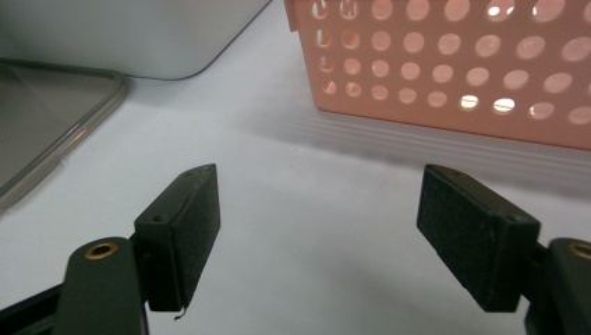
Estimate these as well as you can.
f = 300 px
Q1. Is the spot at pixel (248,309) nearer to the point the photo was taken from than the spot at pixel (186,159)?
Options: Yes | No
A1. Yes

Q2. Is the spot at pixel (310,119) nearer to the point the photo was taken from than the spot at pixel (213,307)?
Options: No | Yes
A2. No

Q3. Is the spot at pixel (396,176) nearer to the point the photo was taken from than the spot at pixel (64,177)?
Options: No | Yes
A3. Yes

Q4. Work out how far the spot at pixel (103,88) is from the camera's viewpoint.
Options: 18.4 in | 5.9 in | 3.3 in | 10.4 in
A4. 10.4 in

